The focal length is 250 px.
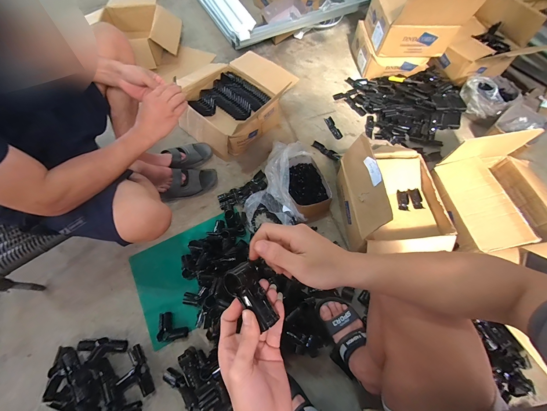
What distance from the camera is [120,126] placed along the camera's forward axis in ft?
2.87

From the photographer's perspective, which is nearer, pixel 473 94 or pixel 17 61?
pixel 17 61

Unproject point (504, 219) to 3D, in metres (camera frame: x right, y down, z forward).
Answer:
(0.679, 0.041, 0.735)

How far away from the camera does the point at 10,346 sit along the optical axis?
0.74 metres

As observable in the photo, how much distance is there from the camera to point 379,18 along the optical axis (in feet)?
3.56

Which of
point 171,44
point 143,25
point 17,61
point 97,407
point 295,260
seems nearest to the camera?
point 295,260

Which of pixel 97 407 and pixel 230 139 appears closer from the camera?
pixel 97 407

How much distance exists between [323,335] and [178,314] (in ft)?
1.43

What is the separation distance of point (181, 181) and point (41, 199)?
0.47m

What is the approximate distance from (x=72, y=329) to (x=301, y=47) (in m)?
1.57

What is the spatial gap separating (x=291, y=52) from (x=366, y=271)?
1.37 meters

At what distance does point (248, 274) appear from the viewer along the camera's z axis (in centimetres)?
31.2

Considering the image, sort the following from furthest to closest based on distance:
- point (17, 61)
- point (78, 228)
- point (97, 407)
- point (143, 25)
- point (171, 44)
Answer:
point (143, 25)
point (171, 44)
point (97, 407)
point (78, 228)
point (17, 61)

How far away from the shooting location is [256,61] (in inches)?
42.79

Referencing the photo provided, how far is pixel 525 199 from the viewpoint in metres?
0.83

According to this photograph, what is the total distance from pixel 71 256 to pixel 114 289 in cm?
20.6

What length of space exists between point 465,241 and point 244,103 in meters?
0.91

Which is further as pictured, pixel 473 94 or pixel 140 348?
pixel 473 94

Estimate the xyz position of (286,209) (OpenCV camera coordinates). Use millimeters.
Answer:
(45, 13, 857)

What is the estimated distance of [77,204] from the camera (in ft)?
1.81

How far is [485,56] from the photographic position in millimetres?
1136

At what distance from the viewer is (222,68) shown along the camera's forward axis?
108.9 centimetres

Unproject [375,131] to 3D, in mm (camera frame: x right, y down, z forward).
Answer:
(439, -319, 1075)
